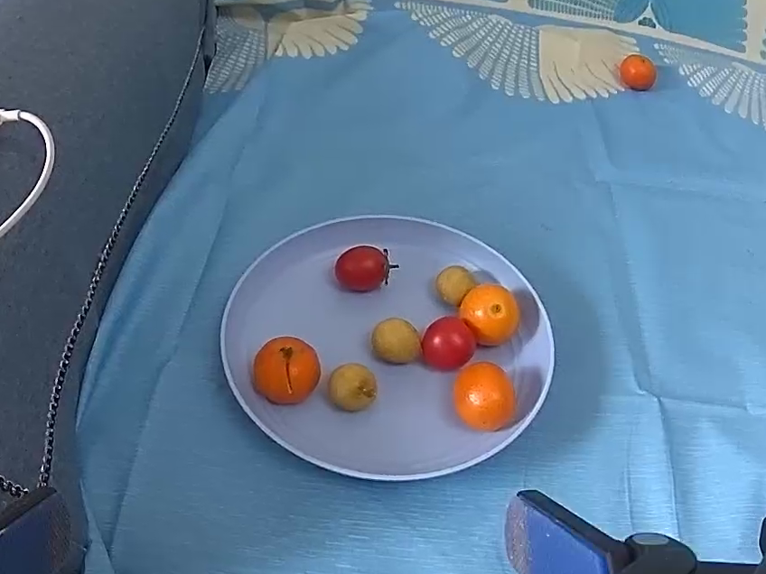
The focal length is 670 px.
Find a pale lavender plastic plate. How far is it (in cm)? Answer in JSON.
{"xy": [408, 432], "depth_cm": 35.8}
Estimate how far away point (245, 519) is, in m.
0.34
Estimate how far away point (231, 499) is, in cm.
34.4
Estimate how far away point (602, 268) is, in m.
0.43
